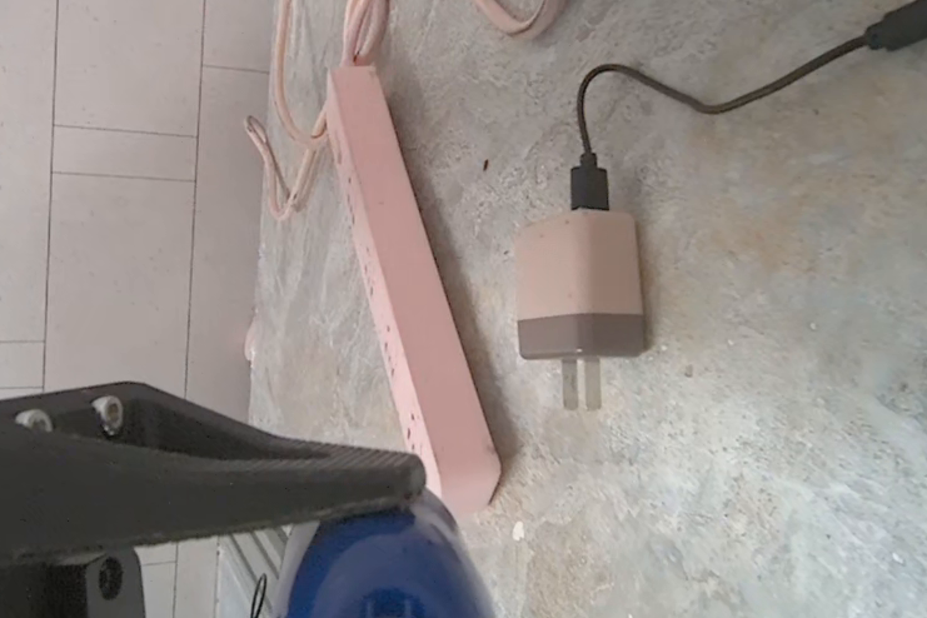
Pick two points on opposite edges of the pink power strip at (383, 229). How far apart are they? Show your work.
Physical size ≈ 22.1 cm
Edges: (334, 71), (471, 510)
Size in the image = √((471 - 334)² + (510 - 71)²) = 460 px
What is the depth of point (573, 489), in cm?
31.3
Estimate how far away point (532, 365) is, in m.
0.341
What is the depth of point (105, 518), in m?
0.131
